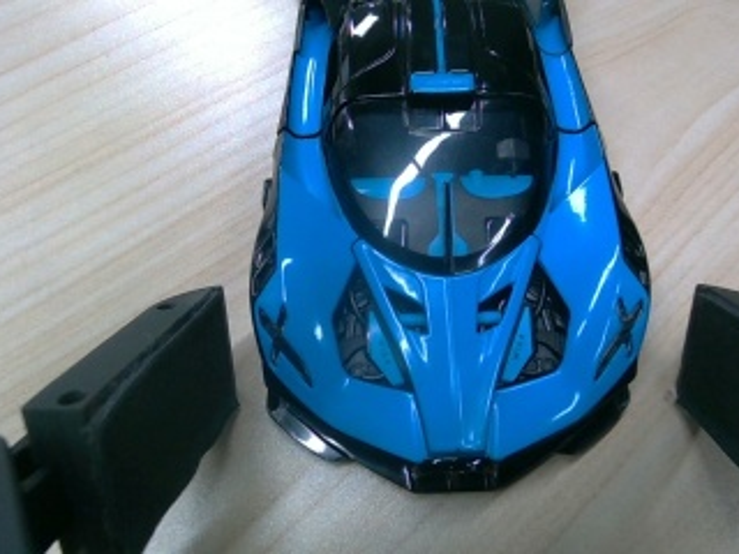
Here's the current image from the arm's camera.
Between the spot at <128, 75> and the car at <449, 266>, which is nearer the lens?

It's the car at <449, 266>.

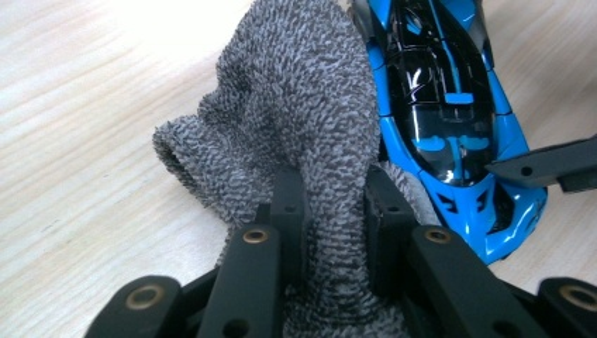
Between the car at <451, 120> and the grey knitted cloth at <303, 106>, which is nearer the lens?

It's the grey knitted cloth.

